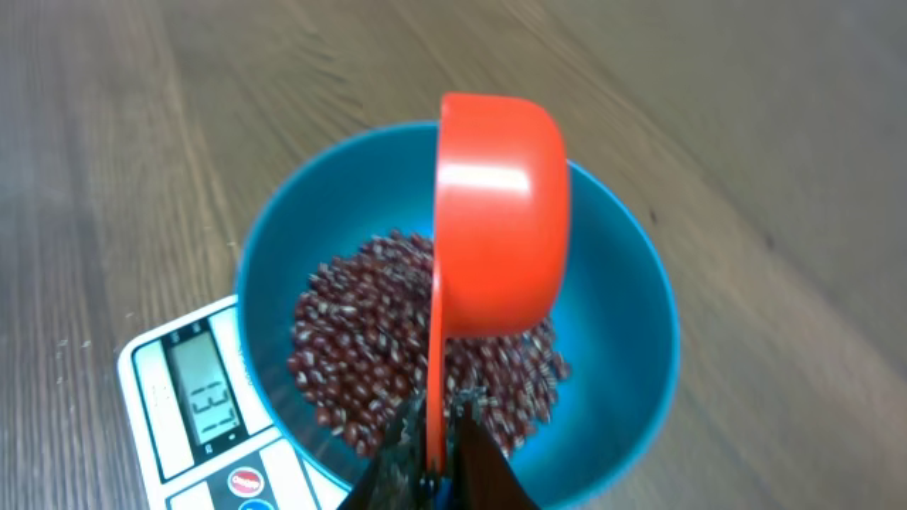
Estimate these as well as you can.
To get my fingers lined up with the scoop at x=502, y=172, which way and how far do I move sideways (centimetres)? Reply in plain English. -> Close to 1 cm right.
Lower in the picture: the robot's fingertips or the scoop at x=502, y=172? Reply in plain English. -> In the picture, the robot's fingertips appear lower than the scoop at x=502, y=172.
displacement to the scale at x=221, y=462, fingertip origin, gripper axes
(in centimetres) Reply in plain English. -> Travel 10 cm left, 10 cm down and 7 cm forward.
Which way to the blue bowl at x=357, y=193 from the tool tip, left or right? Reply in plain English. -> I'm going with left.
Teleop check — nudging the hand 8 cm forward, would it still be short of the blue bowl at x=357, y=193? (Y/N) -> Y.
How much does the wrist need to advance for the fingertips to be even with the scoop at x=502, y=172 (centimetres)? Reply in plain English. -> Close to 2 cm.
